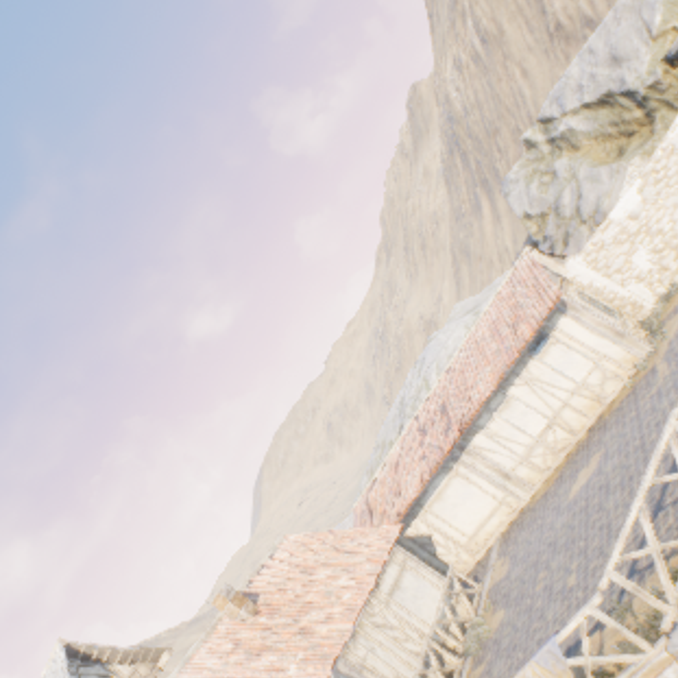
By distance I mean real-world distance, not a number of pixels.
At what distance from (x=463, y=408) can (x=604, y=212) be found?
8.56 metres

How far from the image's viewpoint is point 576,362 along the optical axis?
21.6m

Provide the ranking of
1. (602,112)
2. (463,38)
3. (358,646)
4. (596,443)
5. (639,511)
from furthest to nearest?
1. (463,38)
2. (602,112)
3. (596,443)
4. (358,646)
5. (639,511)

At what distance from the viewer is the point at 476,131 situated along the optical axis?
7038 centimetres

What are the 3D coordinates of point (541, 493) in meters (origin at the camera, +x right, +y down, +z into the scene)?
(6.17, 4.93, 22.09)

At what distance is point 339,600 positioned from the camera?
18.3 meters

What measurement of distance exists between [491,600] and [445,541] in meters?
4.92

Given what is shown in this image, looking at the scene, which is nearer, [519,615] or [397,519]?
[519,615]

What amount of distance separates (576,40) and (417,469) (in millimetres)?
37394

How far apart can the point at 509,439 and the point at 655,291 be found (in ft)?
21.4

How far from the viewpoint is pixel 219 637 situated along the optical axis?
58.9ft

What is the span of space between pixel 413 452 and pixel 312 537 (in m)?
4.96

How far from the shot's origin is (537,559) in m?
18.0

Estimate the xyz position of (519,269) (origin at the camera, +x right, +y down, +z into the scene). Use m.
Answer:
(5.78, -2.13, 23.93)

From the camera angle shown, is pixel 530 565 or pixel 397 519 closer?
pixel 530 565

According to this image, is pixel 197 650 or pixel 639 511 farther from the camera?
pixel 197 650

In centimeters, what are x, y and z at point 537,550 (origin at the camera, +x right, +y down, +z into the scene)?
(511, 565, 1853)

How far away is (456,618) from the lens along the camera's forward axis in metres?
19.0

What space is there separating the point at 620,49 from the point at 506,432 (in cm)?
1403

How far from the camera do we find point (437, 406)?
25.2 m

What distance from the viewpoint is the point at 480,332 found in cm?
2457

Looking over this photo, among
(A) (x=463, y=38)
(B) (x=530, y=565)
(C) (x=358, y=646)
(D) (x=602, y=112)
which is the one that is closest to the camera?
(C) (x=358, y=646)

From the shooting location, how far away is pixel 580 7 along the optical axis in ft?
157
